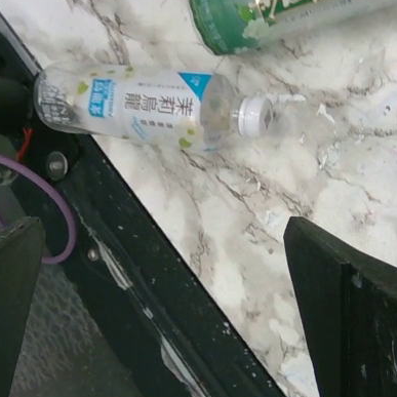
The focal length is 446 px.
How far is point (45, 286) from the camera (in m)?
0.49
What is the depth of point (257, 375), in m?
0.37
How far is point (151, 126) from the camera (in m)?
0.34
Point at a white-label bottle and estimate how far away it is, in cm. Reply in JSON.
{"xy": [144, 107], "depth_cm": 34.1}
